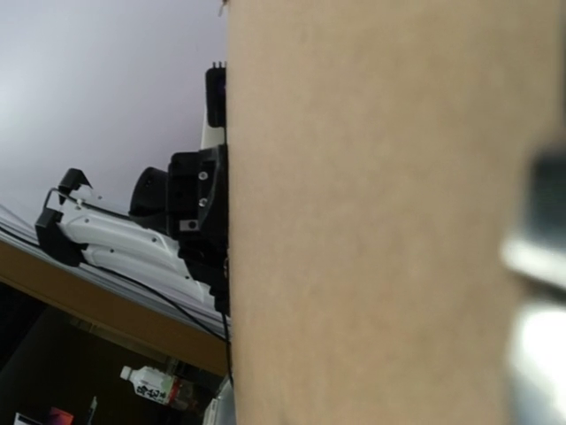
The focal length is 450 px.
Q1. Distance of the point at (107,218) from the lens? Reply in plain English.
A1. The image puts the point at (107,218) at a depth of 54.2 centimetres.

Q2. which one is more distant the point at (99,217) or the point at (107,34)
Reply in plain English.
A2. Between the point at (99,217) and the point at (107,34), the one lying at greater depth is the point at (107,34).

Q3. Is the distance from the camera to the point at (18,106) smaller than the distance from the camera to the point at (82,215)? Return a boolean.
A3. False

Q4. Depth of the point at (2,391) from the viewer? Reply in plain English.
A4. The distance from the camera to the point at (2,391) comes out to 348.0 centimetres.

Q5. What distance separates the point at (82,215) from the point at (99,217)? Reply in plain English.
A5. Going straight from the point at (82,215) to the point at (99,217) covers 2.4 centimetres.

